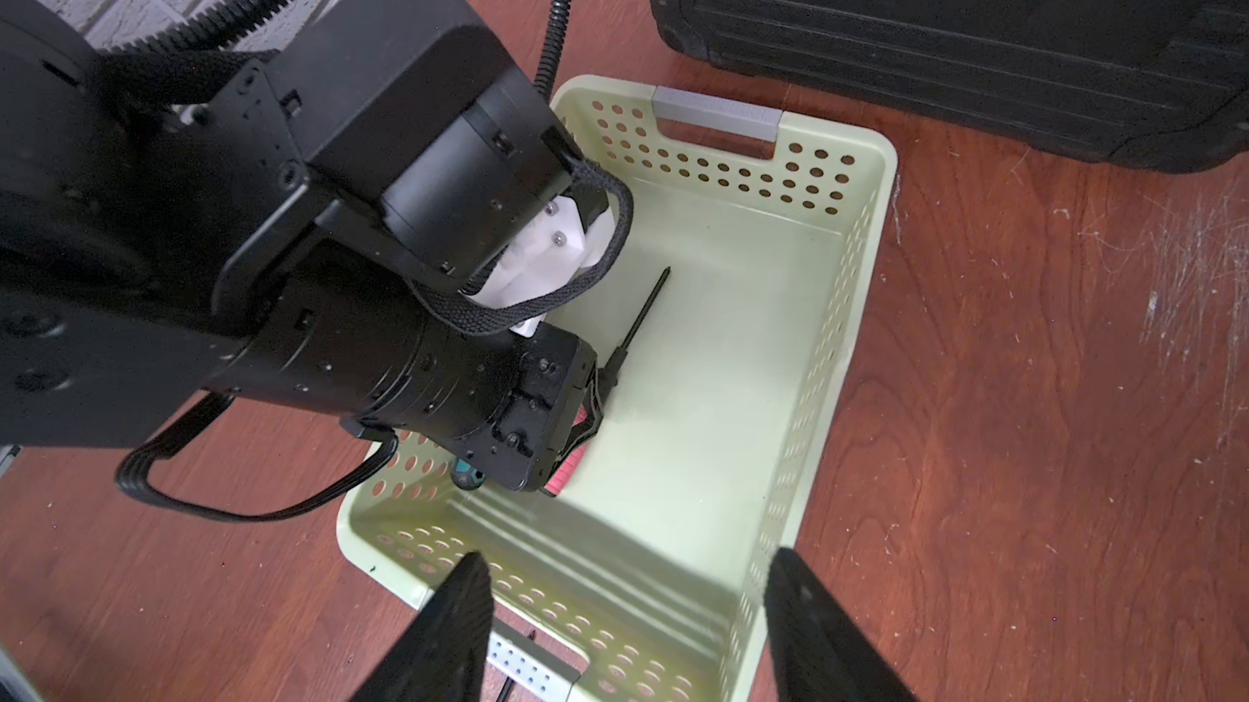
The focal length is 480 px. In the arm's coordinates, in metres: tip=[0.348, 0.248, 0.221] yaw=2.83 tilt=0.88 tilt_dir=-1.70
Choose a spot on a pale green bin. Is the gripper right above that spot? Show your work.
Pale green bin: at (633, 564)
Spot straight below the gripper: (712, 545)
Offset right in the image ≈ -0.047 m
Offset up in the image ≈ -0.010 m
Image right, in the arm's axes = (cos(yaw), sin(yaw)) = (cos(2.83), sin(2.83)) = (-0.952, 0.307)
Image up, in the arm's axes = (-sin(yaw), cos(yaw)) = (-0.307, -0.952)
Move = offset right × image right + offset up × image up = -0.047 × (-0.952, 0.307) + (-0.010) × (-0.307, -0.952) = (0.048, -0.005) m
Goal = tip + move = (0.348, 0.248) + (0.048, -0.005) = (0.396, 0.243) m
Length of the move = √(0.048² + (-0.005)²) = 0.048 m
Lined up (within 0.02 m)? 0.048 ≥ 0.02, so no
